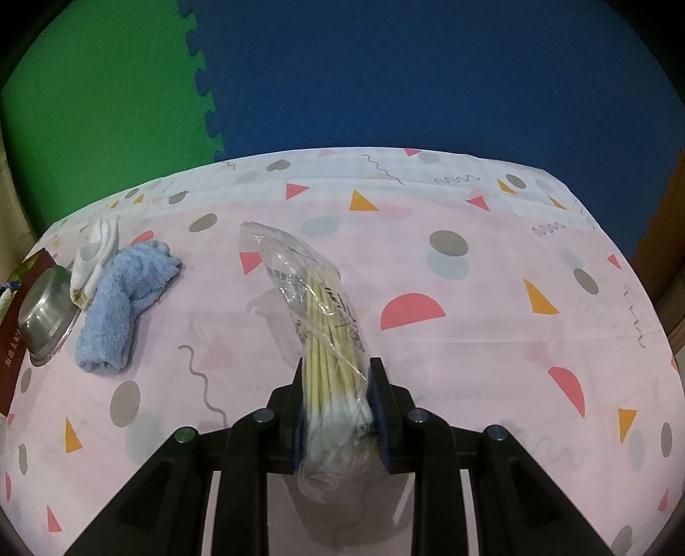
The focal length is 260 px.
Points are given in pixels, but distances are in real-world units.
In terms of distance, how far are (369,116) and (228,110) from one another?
20.6 centimetres

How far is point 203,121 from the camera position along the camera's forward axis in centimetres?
30.1

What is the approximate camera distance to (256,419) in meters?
0.07

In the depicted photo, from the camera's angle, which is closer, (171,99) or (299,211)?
(299,211)

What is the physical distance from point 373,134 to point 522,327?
1.013ft

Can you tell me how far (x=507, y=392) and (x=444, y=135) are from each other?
0.34m

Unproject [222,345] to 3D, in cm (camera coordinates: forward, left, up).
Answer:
(14.0, 6.7, -2.9)

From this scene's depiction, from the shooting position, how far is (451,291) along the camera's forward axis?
15.6 centimetres

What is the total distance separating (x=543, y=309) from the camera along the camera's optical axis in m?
0.14

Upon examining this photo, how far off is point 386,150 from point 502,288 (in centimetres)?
25.0

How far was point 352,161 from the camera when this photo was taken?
29.0 cm

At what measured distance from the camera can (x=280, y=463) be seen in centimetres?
6.2

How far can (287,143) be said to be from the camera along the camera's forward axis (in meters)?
0.33

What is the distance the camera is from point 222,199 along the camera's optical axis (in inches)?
10.12

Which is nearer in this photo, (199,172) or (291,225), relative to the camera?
(291,225)

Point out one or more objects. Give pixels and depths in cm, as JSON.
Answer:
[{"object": "blue towel", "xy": [122, 302], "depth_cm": 13.4}]

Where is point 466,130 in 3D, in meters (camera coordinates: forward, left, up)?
(0.287, -0.182, 0.235)

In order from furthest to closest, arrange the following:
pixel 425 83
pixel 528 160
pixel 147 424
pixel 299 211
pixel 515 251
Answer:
pixel 528 160, pixel 425 83, pixel 299 211, pixel 515 251, pixel 147 424
